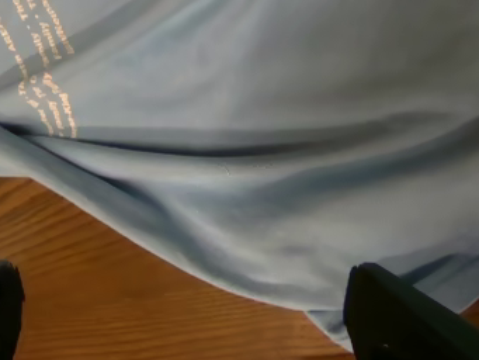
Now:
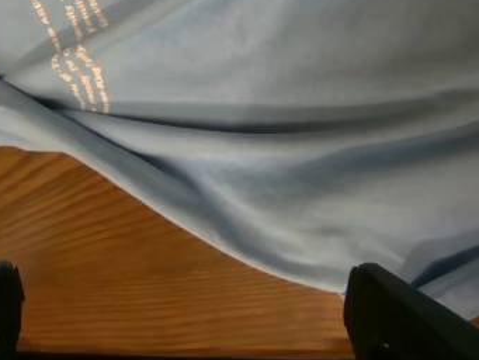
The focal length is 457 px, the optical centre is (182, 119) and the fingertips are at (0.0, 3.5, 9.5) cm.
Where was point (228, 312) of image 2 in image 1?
[198, 334]
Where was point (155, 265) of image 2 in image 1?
[124, 288]
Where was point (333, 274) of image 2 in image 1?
[298, 292]
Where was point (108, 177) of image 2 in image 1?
[75, 202]
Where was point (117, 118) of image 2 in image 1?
[84, 143]
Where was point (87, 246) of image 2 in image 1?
[56, 272]
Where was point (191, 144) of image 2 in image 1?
[157, 167]
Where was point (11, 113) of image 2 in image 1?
out of view
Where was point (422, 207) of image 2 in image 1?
[379, 226]
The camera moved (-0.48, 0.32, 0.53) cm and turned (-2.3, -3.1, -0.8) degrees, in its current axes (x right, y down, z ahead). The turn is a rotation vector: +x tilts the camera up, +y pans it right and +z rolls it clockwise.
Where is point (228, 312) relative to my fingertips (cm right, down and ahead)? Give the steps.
Same point in image 1: (198, 334)
Lens distortion: small
With the camera's turn undone = (198, 334) rotated by (2.3, 3.1, 0.8) degrees = (219, 313)
Disparity in x = 219 - 228 = -9 px, too small to triangulate
Estimated depth ≈ 31.4 cm
Right of the camera ≈ 3.1 cm
Down from the camera ≈ 13.4 cm
Offset = (right, down, depth) - fingertips = (3.1, 13.4, 31.4) - (0.0, 3.5, 9.5) = (3.1, 9.9, 21.9) cm
Between the fingers? no
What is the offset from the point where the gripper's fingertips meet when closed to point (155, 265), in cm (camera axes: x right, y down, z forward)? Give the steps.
Same point in image 1: (124, 288)
Lens distortion: small
With the camera's turn undone = (124, 288) rotated by (2.3, 3.1, 0.8) degrees = (147, 266)
Disparity in x = 147 - 155 = -8 px, too small to triangulate
Estimated depth ≈ 31.8 cm
Right of the camera = (x - centre x) · depth / focal length = (155 - 182) · 31.8 / 457 = -1.9 cm
Down from the camera = (y - centre y) · depth / focal length = (265 - 119) · 31.8 / 457 = 10.2 cm
Offset = (right, down, depth) - fingertips = (-1.9, 10.2, 31.8) - (0.0, 3.5, 9.5) = (-1.9, 6.7, 22.3) cm
Between the fingers? no
